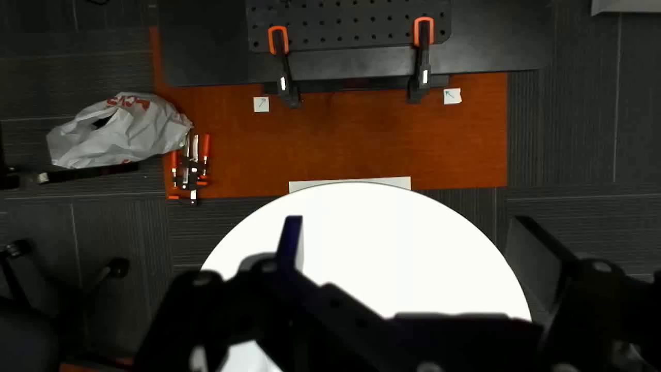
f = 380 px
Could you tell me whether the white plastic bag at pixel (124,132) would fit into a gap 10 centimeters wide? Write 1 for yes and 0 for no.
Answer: 0
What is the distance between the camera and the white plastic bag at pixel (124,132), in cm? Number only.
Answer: 112.1
